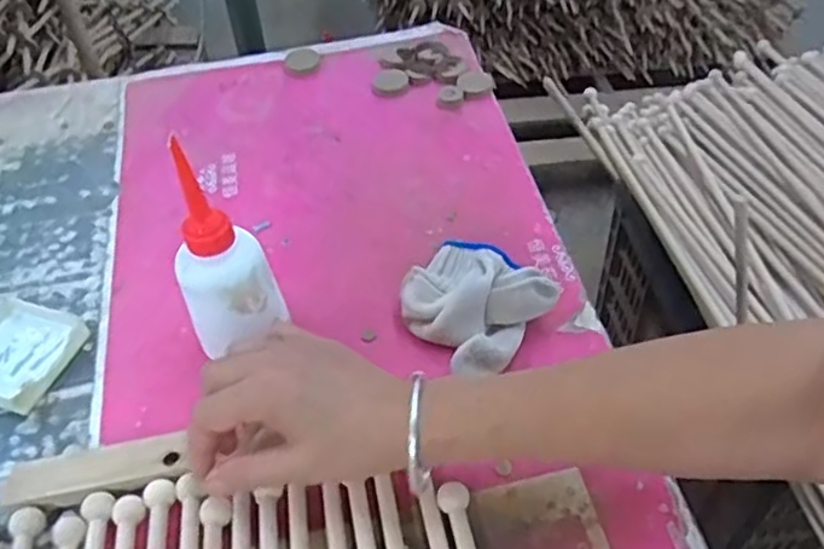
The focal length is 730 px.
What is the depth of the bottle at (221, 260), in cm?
46.8
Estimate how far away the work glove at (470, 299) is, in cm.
52.8
